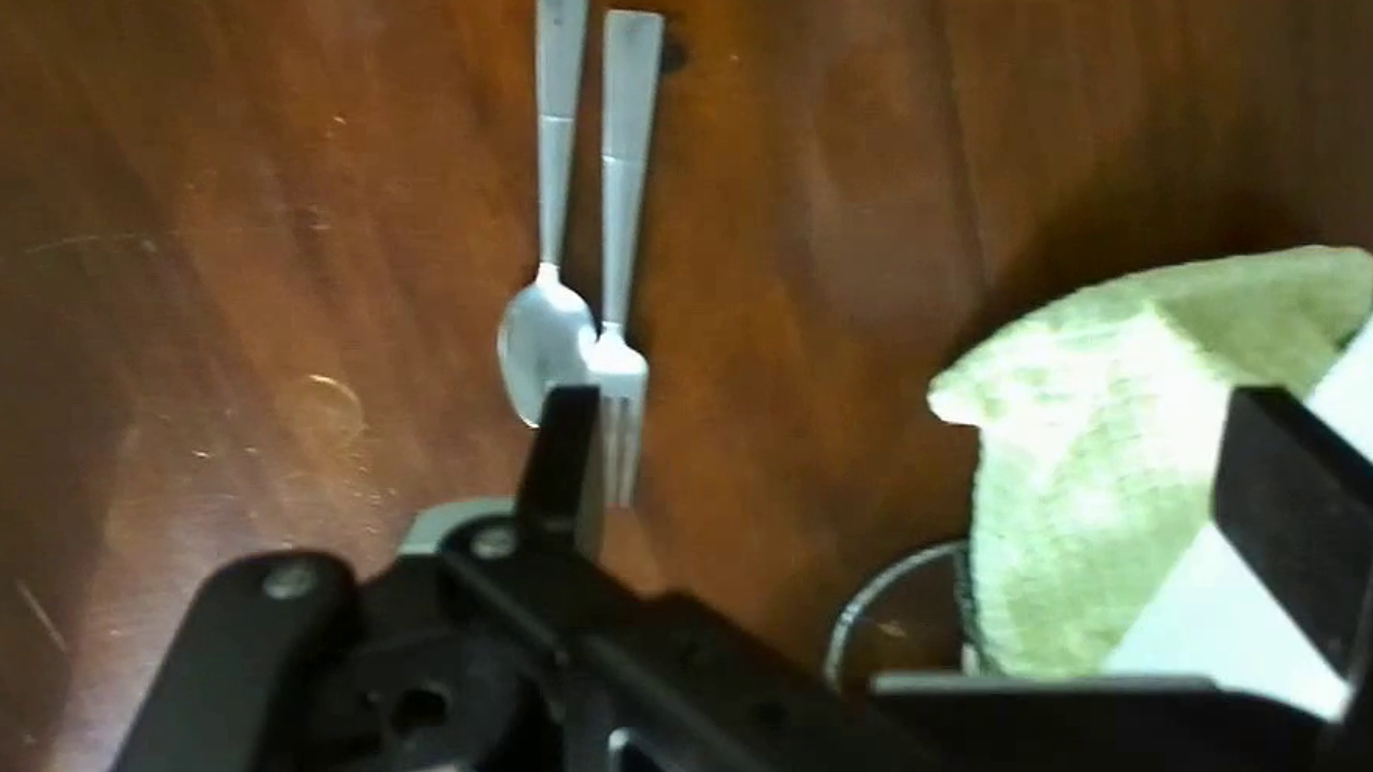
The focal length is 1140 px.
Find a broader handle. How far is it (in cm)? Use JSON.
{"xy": [632, 35], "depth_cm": 39.1}
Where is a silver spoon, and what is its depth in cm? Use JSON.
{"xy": [548, 318], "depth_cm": 43.0}
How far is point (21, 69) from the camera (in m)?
0.383
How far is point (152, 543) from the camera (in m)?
0.459
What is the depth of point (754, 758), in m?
0.079
